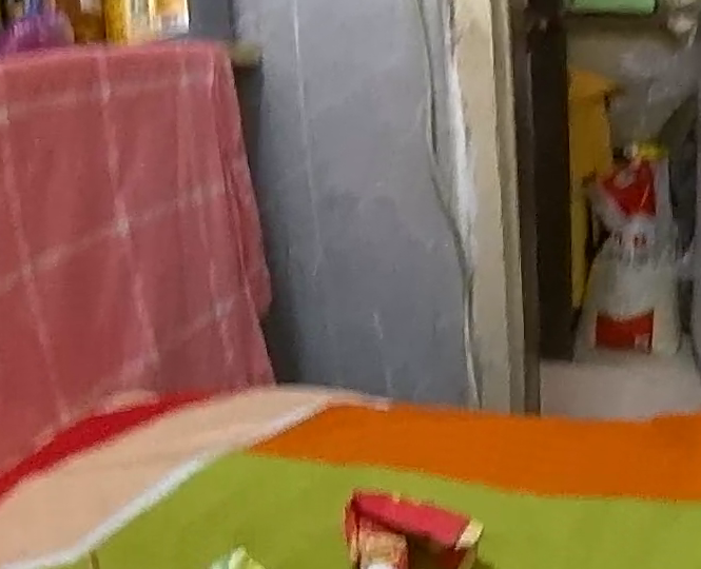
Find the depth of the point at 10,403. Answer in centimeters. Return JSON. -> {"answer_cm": 37.7}
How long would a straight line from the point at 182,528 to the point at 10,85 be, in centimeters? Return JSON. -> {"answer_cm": 31.5}
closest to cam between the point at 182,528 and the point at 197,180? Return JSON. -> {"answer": "point at 182,528"}
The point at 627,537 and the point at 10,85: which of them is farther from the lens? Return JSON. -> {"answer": "point at 10,85"}
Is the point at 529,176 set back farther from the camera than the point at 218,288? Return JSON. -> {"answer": true}
